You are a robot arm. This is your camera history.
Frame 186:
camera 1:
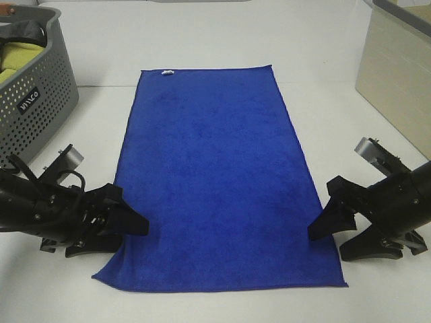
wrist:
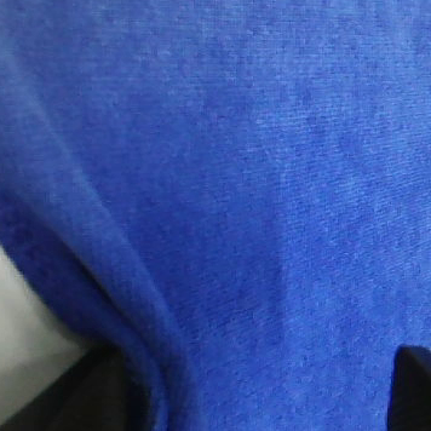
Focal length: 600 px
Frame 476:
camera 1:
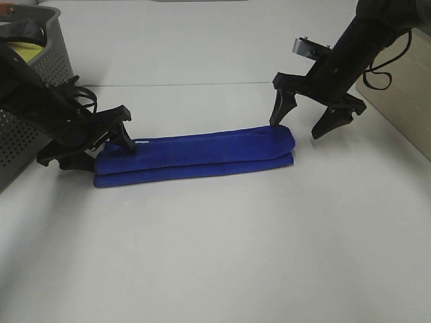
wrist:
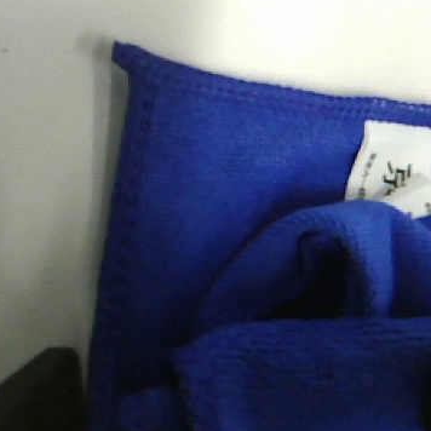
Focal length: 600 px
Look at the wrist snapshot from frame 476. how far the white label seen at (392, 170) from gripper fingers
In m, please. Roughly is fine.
0.07 m
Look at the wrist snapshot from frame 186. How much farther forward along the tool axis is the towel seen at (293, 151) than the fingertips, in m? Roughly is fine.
0.05 m
